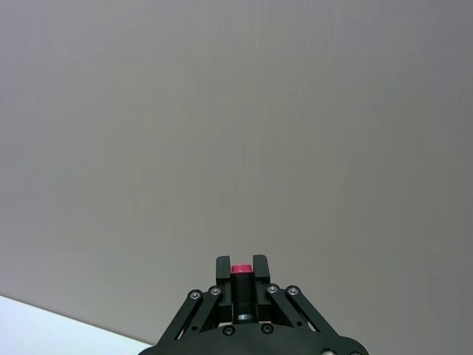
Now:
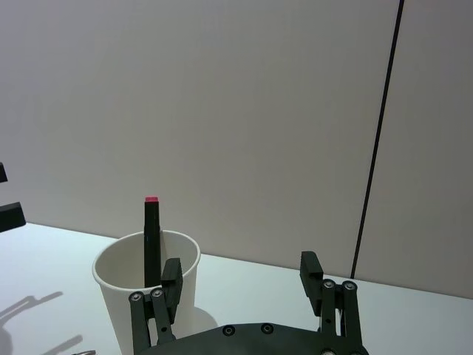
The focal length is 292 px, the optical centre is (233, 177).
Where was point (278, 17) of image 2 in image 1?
[454, 74]
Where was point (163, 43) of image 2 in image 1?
[242, 101]
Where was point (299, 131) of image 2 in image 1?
[459, 249]
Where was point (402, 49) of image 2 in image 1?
out of view
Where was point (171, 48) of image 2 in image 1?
[253, 109]
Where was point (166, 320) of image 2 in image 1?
on the gripper
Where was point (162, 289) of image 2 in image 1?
on the gripper
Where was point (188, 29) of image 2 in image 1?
[285, 85]
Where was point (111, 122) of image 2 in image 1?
[151, 199]
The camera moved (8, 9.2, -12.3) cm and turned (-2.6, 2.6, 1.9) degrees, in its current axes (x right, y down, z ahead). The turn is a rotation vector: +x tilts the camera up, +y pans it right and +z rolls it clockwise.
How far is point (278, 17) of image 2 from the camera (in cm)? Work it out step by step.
Match in image 1: (454, 74)
Lens distortion: small
With the camera's turn undone = (454, 74) rotated by (2.6, -2.6, -1.9) degrees = (434, 55)
Parallax in x = 434 - 278 = 156 px
Pixels from centre = 434 - 233 = 201 px
Depth = (focal length × move right - pixels from centre × move ahead) / parallax = (292 × 8 - 201 × (-12.3)) / 156 = (2336 - (-2472.3)) / 156 = 4808.3 / 156 = 30.8 cm
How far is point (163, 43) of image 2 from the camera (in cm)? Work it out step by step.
Match in image 1: (242, 101)
Lens distortion: small
With the camera's turn undone = (242, 101) rotated by (2.6, -2.6, -1.9) degrees = (226, 87)
Parallax in x = 226 - 163 = 63 px
Pixels from centre = 226 - 233 = -7 px
Depth = (focal length × move right - pixels from centre × move ahead) / parallax = (292 × 8 - (-7) × (-12.3)) / 63 = (2336 - 86.1) / 63 = 2249.9 / 63 = 35.7 cm
